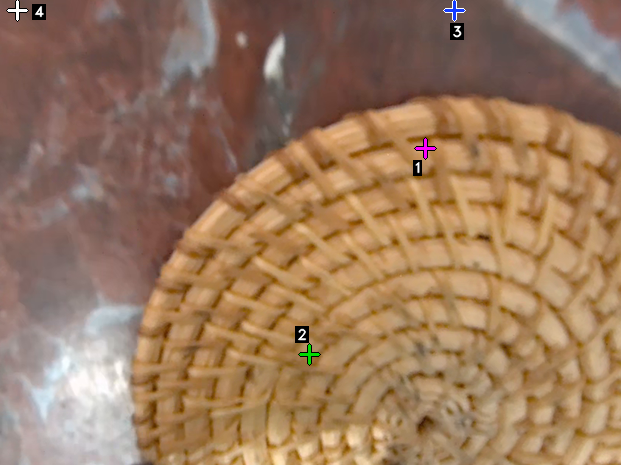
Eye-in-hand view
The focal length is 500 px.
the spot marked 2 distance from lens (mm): 88
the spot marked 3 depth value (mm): 74
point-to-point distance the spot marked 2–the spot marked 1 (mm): 38
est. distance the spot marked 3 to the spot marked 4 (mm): 63
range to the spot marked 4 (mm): 66
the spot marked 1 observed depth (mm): 77
